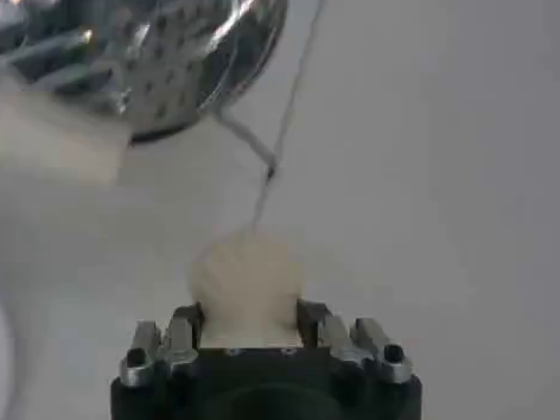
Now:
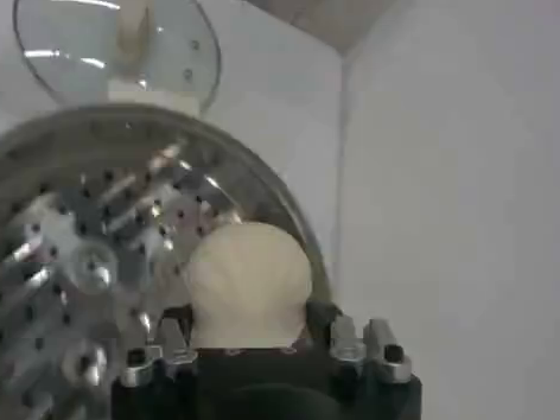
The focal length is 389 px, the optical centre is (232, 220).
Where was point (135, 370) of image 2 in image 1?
on the gripper
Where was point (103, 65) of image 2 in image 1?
out of view
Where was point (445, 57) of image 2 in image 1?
out of view
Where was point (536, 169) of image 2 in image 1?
out of view
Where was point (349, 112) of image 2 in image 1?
out of view
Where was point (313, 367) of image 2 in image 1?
on the gripper
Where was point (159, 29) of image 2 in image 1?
out of view
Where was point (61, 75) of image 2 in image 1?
out of view
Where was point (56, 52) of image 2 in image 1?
out of view
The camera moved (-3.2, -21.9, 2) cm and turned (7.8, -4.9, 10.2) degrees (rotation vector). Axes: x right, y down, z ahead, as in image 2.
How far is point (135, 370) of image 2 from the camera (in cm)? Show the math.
Match in image 1: it moves with the camera, so can't triangulate
Depth by eye ≈ 12.0 cm
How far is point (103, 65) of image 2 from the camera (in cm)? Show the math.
Match in image 1: out of view, so can't triangulate
Depth by eye ≈ 53.6 cm
